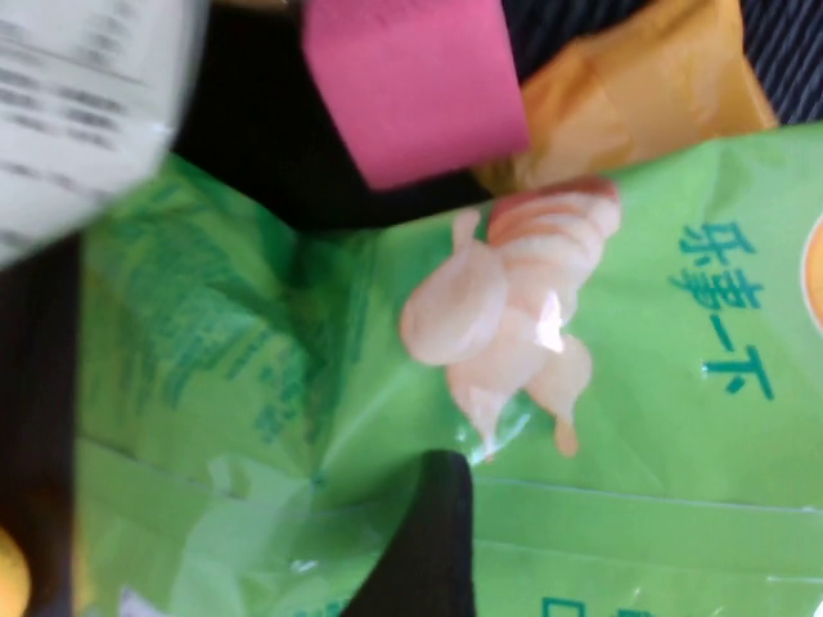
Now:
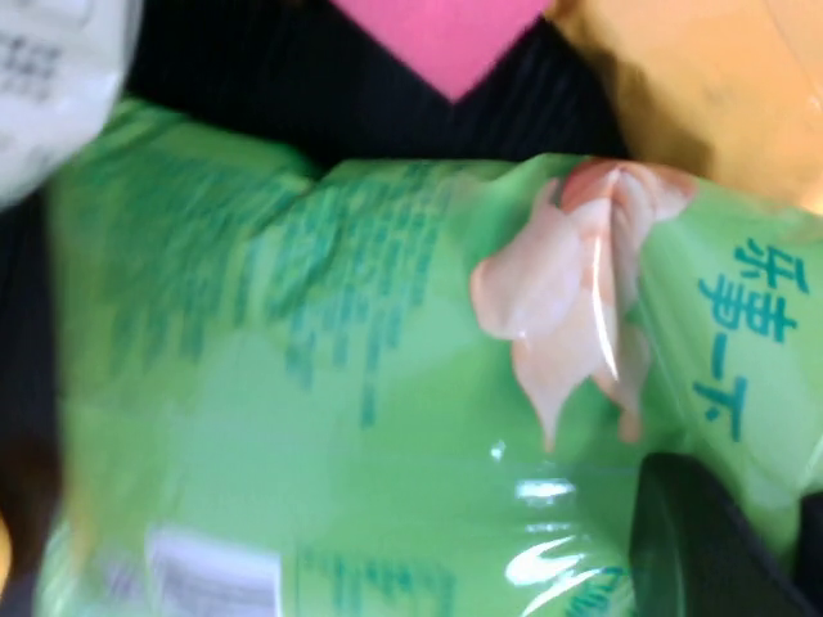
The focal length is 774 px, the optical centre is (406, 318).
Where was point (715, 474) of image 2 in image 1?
on the gripper
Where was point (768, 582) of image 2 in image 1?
on the gripper
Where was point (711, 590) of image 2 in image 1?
on the gripper
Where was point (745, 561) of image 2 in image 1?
on the gripper
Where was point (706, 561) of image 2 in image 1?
on the gripper
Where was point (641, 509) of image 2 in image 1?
on the gripper
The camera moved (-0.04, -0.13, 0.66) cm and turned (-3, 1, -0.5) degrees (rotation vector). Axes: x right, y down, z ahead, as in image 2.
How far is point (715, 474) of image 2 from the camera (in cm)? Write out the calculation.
Match in image 1: it moves with the camera, so can't triangulate
Depth by eye ≈ 10.3 cm
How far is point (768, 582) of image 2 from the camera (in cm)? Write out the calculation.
Match in image 1: it moves with the camera, so can't triangulate
Depth by eye ≈ 7.9 cm
